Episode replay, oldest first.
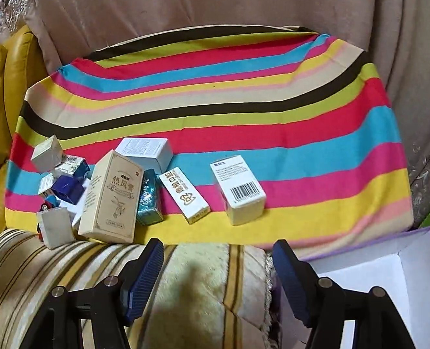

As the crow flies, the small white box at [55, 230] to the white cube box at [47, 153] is 115 millimeters.
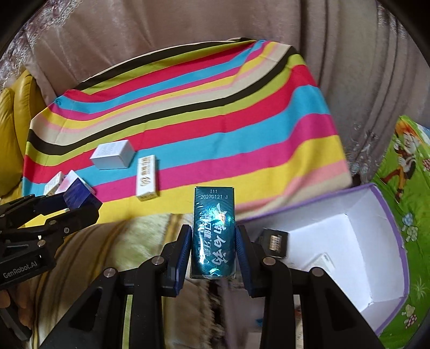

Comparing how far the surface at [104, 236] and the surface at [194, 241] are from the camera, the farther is the surface at [104, 236].
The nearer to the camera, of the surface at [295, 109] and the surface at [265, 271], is the surface at [265, 271].
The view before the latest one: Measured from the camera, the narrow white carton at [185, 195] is 240 millimeters away.
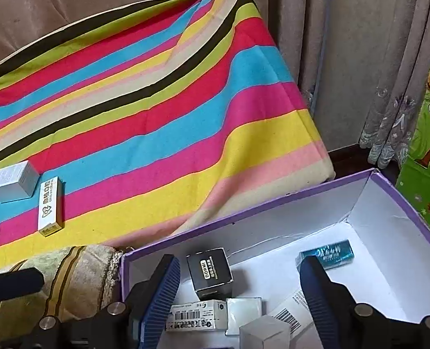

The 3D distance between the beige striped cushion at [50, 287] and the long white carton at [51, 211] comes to 118 millimeters.
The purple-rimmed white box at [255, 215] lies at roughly 250 millimeters from the camera.
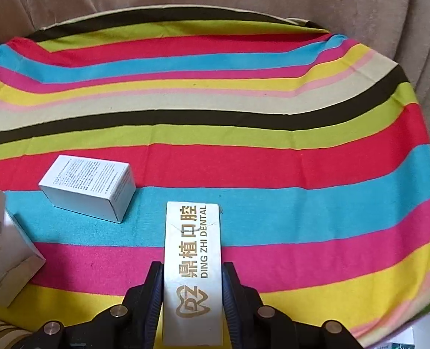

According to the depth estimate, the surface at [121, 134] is 277 millimeters from the camera.
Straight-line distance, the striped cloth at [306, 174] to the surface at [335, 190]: 39 millimeters.
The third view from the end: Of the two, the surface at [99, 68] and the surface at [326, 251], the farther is the surface at [99, 68].
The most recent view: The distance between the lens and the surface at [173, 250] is 113 millimeters.
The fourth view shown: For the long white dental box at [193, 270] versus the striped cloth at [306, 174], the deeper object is the striped cloth.
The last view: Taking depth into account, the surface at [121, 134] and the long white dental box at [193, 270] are 226 millimeters apart.
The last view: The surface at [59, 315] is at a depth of 121 millimeters.
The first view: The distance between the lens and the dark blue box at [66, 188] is 213 millimeters.
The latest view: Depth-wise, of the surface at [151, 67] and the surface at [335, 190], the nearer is the surface at [335, 190].
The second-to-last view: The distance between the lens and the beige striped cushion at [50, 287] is 163 millimeters.
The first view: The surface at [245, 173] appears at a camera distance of 223 millimeters.
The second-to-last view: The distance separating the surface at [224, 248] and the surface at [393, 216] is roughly 207 millimeters.
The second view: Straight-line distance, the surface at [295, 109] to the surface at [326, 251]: 270 millimeters.
